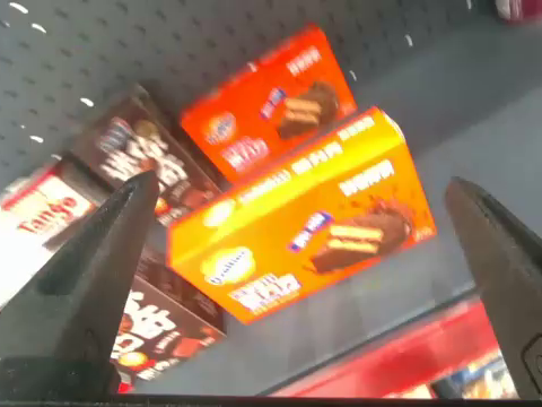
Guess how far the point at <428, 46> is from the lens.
Along the camera's viewing axis, the point at <428, 46> is 0.432 m out.
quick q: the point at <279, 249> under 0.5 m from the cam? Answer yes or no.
yes
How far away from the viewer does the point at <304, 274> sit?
The z-distance from the camera to the point at <304, 274> is 0.284 m.
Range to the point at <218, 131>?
The point at <218, 131> has a depth from the camera of 0.403 m.
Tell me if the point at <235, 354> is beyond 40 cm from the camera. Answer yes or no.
no
